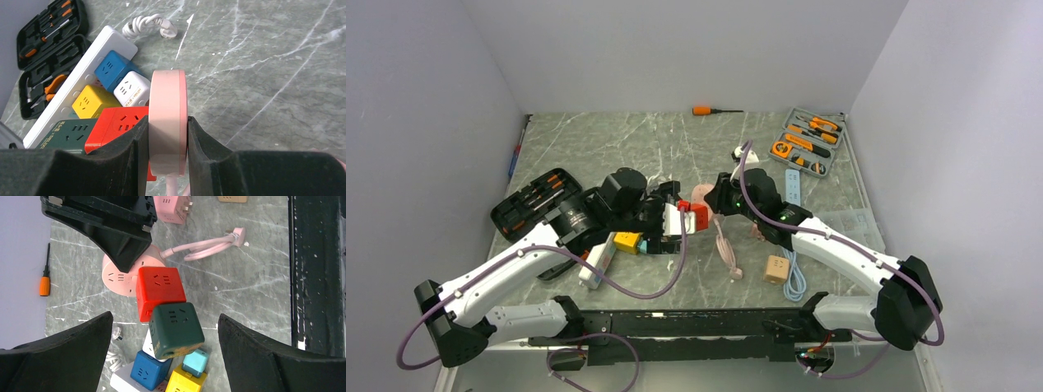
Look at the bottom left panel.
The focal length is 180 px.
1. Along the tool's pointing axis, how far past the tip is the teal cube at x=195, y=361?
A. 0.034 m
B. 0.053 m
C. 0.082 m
A
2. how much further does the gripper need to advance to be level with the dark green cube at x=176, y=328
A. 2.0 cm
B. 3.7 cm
A
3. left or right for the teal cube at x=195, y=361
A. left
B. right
B
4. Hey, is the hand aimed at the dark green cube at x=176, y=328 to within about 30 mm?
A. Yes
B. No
B
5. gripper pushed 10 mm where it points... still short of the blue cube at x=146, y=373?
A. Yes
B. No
A
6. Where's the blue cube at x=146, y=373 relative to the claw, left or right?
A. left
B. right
A
